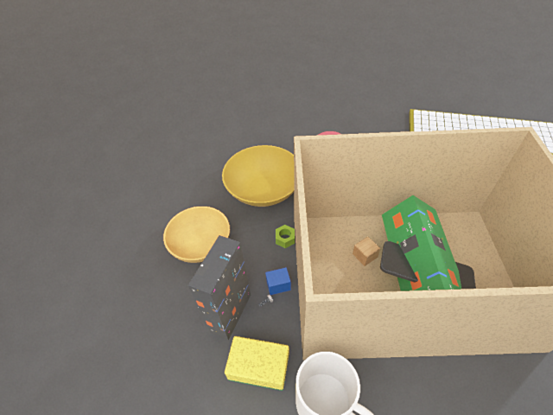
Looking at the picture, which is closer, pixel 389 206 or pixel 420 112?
pixel 389 206

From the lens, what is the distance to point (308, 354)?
58.9cm

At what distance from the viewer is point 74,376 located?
1.986ft

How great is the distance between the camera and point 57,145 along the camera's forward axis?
976 mm

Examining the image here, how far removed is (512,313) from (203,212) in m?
0.560

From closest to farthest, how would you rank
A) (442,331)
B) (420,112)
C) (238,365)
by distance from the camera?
(442,331)
(238,365)
(420,112)

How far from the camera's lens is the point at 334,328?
50.3 centimetres

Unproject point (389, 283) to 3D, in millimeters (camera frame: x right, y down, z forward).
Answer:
(209, 140, 686)

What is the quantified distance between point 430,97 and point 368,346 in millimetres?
774

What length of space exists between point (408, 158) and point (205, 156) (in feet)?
1.627

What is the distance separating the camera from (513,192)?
2.174 ft

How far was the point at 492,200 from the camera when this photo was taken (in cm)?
73.2

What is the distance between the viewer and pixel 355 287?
2.243ft

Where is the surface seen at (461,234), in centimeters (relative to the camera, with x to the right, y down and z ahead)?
(37.5, 5.5, 74.8)

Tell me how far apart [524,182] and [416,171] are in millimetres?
176

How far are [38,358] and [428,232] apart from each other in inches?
27.49

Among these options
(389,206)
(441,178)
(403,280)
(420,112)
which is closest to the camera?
(403,280)

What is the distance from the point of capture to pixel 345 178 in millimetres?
697

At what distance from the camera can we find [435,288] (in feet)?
1.889

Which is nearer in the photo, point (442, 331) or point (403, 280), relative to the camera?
point (442, 331)

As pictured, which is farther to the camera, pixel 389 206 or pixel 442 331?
pixel 389 206

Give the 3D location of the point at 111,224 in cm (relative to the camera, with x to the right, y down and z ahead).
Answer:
(-35.9, 3.7, 80.3)

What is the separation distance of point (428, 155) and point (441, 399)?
39.5 centimetres
